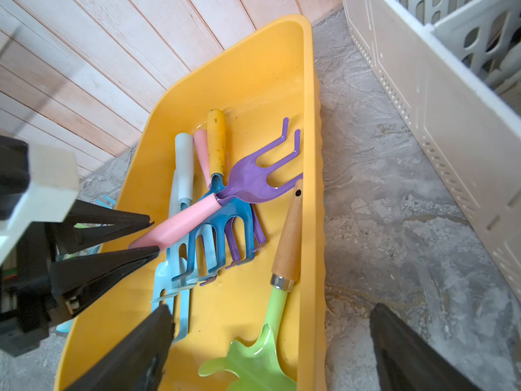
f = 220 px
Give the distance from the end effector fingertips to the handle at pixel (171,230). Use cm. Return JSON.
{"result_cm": 15.8}

